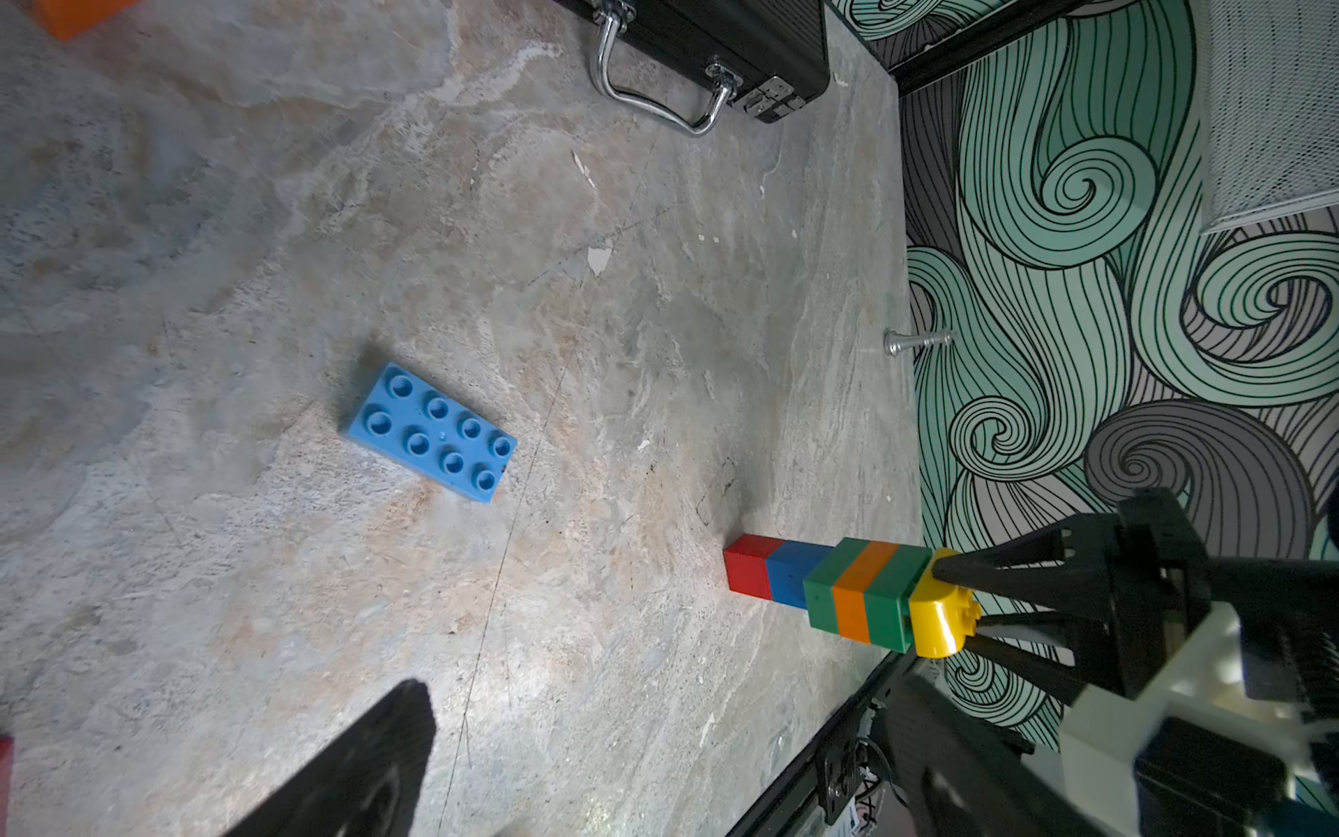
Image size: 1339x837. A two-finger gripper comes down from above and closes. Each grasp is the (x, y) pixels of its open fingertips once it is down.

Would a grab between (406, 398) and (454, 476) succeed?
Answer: No

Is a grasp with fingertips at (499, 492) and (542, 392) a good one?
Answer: No

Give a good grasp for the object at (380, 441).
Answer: [[398, 497], [460, 386]]

